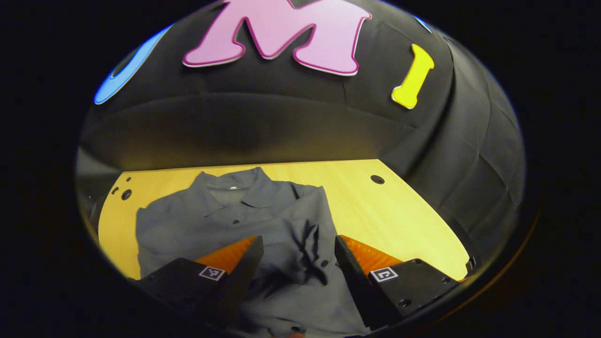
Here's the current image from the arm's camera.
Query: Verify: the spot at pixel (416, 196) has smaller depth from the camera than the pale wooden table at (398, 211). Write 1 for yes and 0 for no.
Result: 0
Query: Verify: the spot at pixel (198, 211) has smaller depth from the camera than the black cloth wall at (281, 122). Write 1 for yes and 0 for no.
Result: 1
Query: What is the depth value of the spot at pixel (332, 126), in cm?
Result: Around 38.1 centimeters.
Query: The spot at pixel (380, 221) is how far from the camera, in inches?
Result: About 12.6 inches.
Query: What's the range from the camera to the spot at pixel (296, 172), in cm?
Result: 44.1 centimeters from the camera.
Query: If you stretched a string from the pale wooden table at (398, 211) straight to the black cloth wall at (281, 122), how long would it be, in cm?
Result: About 41.8 centimeters, straight-line.
